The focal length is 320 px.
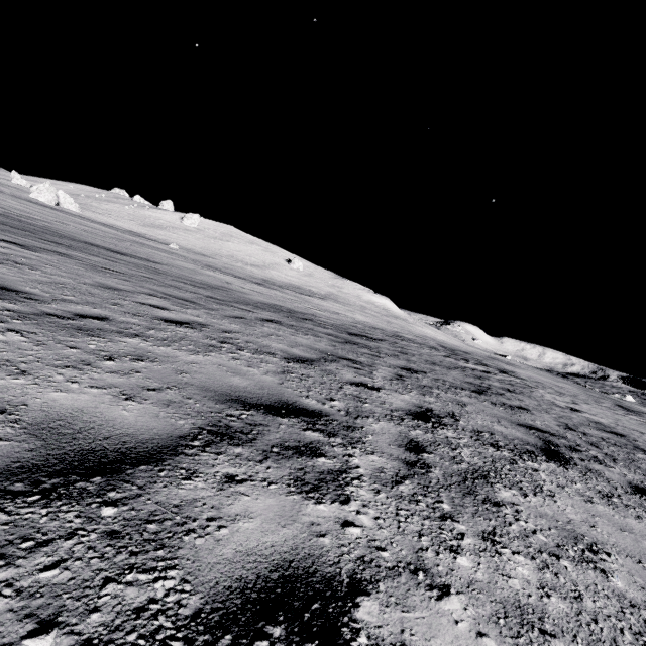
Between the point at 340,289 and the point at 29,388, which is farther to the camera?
the point at 340,289

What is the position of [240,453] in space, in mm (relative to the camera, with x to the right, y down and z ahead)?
(-547, 869, 2146)

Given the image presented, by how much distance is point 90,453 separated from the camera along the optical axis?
66.3 inches

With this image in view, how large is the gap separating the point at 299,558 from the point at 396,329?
34007 mm

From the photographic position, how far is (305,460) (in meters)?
2.33

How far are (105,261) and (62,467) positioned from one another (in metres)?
10.9

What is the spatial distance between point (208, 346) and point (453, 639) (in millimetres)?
3958

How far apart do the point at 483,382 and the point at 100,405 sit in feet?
40.9

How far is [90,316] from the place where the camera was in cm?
405

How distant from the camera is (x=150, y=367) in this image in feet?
10.1

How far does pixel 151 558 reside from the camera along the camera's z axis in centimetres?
124

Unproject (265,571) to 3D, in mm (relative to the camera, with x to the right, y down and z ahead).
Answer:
(-237, 1034, 1343)

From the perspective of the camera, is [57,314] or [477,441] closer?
[57,314]

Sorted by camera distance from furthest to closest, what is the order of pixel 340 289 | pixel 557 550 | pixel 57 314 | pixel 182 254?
pixel 340 289 > pixel 182 254 > pixel 57 314 > pixel 557 550

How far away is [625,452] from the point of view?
7.06m

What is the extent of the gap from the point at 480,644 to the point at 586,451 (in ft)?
20.4

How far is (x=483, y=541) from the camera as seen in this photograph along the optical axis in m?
2.07

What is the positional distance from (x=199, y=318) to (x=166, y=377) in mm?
3478

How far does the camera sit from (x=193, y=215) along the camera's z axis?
70.1m

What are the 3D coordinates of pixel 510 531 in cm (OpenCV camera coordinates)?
(133, 149, 230)

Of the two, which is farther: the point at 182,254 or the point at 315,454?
the point at 182,254

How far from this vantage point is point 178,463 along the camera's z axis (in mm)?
1835

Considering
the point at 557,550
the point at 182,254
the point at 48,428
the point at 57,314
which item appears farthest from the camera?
the point at 182,254
